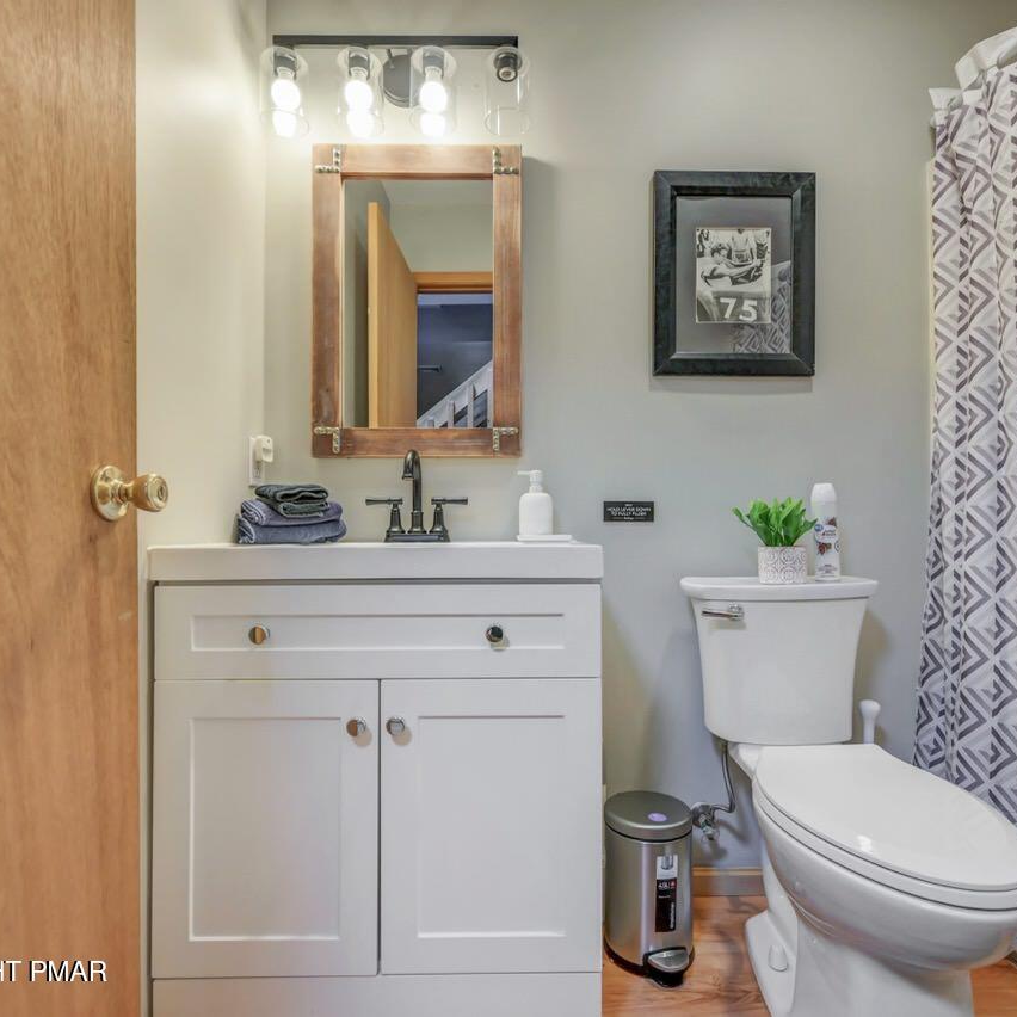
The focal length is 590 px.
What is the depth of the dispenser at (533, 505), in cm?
139.0
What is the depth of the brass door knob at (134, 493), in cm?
74.2
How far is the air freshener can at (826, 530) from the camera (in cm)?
134.7
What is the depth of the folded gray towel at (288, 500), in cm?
130.5
